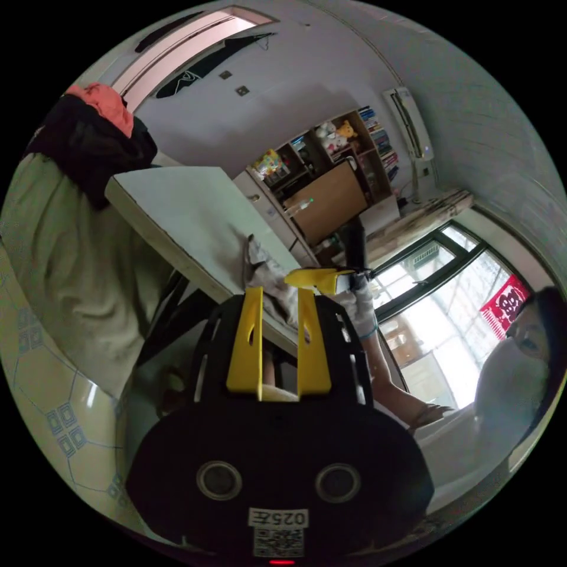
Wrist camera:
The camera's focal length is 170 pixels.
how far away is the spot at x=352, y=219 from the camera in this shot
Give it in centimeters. 155.4 centimeters.
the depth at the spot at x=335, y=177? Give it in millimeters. 1273 millimeters.
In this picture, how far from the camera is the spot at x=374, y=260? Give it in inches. 55.9 inches.
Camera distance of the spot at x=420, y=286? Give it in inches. 55.0 inches.
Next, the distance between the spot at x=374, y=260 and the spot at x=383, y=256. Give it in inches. 3.7 inches.
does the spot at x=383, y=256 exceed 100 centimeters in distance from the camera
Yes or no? Yes.
